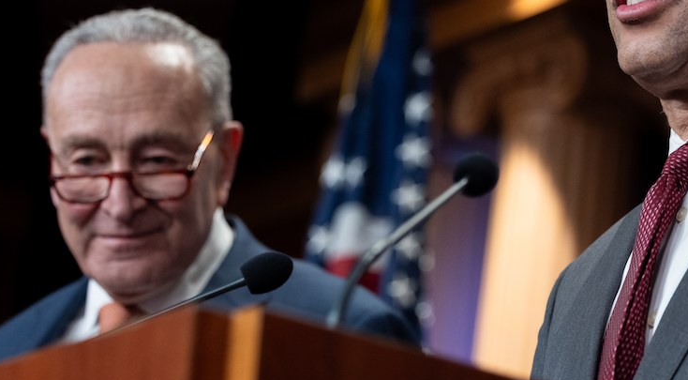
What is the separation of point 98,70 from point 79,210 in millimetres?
293

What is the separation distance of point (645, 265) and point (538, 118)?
406cm

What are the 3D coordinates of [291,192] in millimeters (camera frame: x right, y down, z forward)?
(-356, 19, 9839)

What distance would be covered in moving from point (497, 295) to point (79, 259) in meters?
2.96

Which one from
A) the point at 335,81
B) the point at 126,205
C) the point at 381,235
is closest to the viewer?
the point at 126,205

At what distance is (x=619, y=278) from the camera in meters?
1.89

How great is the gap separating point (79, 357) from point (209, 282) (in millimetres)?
1775

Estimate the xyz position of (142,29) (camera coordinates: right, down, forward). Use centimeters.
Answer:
(-43, -34, 303)

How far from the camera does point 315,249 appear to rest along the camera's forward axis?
5.38 meters

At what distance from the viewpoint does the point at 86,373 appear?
105 centimetres

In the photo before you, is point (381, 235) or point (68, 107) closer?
point (68, 107)

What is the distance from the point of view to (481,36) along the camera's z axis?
5953mm

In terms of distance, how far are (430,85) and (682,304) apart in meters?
4.21

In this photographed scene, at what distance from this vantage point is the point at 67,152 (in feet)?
9.49

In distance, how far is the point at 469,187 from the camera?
2037 mm

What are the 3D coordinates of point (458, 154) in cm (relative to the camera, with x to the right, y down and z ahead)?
(54, -17, 669)

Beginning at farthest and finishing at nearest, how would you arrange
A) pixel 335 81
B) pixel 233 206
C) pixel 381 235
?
pixel 233 206 > pixel 335 81 > pixel 381 235

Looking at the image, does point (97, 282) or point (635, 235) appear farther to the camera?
point (97, 282)

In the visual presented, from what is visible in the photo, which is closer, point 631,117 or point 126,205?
point 126,205

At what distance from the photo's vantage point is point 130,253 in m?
2.82

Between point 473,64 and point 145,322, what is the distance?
517 centimetres

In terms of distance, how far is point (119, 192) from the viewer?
281 cm

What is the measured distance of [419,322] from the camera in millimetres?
5055
